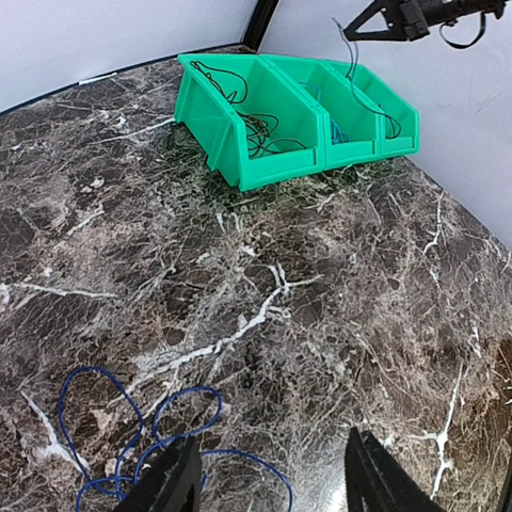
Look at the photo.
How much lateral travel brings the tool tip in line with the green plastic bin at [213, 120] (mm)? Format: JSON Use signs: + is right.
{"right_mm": -59}
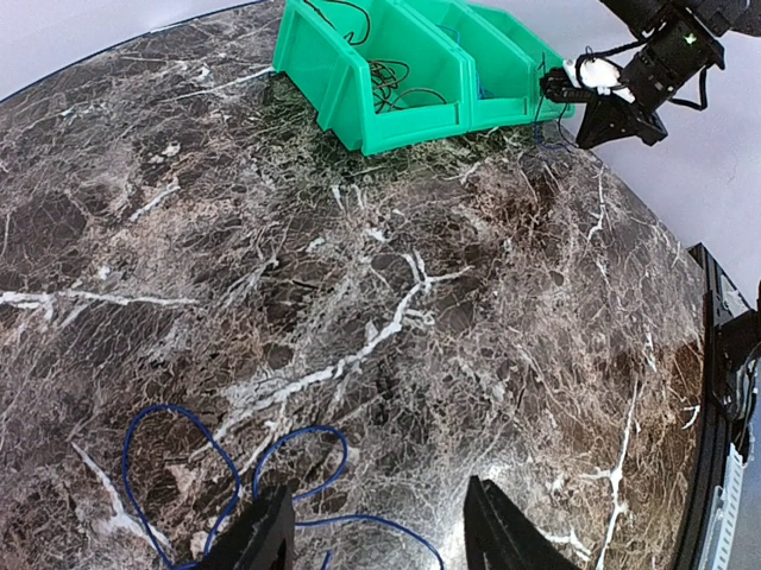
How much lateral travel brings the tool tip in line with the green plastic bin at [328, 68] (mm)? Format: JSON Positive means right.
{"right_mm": -37}
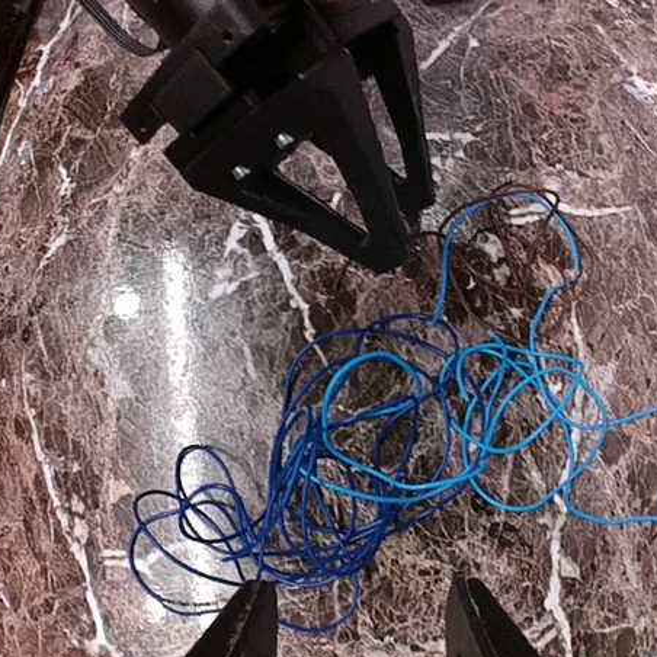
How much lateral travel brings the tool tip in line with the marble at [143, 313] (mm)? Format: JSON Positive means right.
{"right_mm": -115}
